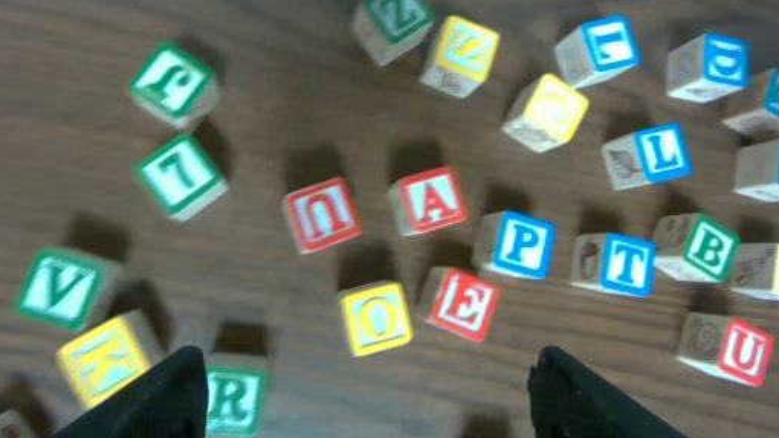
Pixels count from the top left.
Which piece, right or left, would the yellow block at 373,307 land in if the picture were sliced top to bottom at a point between the yellow block at 373,307 and the yellow-edged block at 115,351?
=> right
If this photo were flipped vertically, top to bottom, would the yellow block at 373,307 be on the left or right side of the yellow-edged block at 115,351?
=> right
